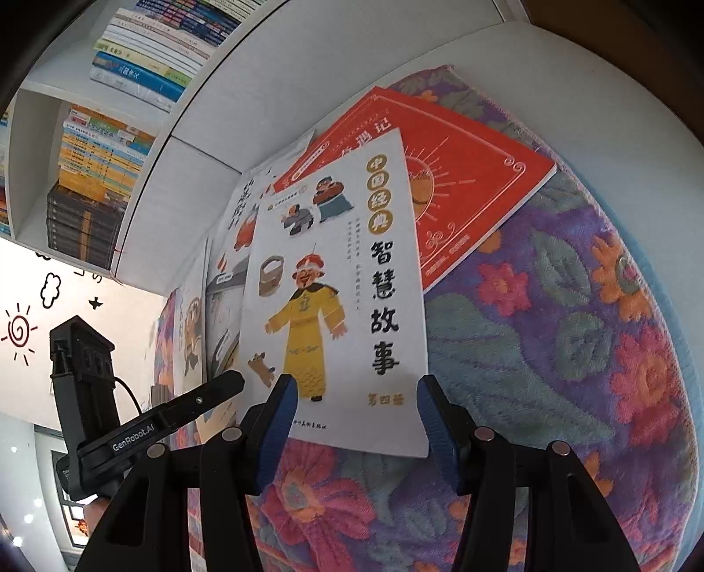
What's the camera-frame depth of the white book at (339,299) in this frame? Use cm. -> I'd say 17.1 centimeters.
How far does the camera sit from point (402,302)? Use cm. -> 14.3 centimeters, roughly.
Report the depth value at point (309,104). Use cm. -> That's 29.5 centimeters.
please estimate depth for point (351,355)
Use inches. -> Somewhere near 6.1 inches.
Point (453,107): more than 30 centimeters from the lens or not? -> no
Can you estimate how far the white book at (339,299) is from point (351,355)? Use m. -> Close to 0.037 meters.
